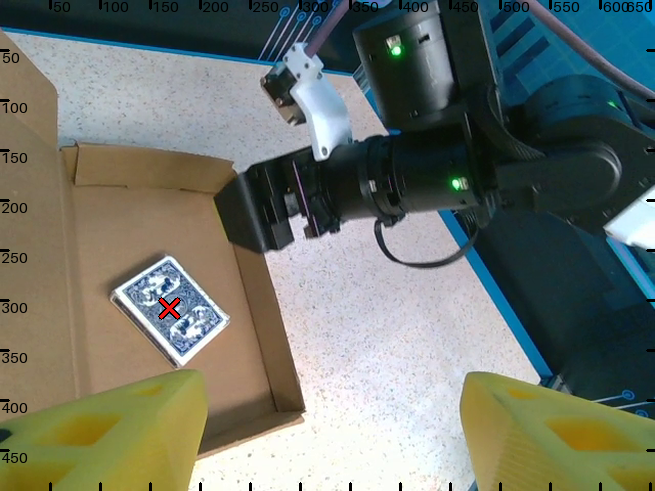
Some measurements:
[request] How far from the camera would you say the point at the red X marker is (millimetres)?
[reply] About 368 millimeters.
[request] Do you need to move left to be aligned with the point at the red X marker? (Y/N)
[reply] Y
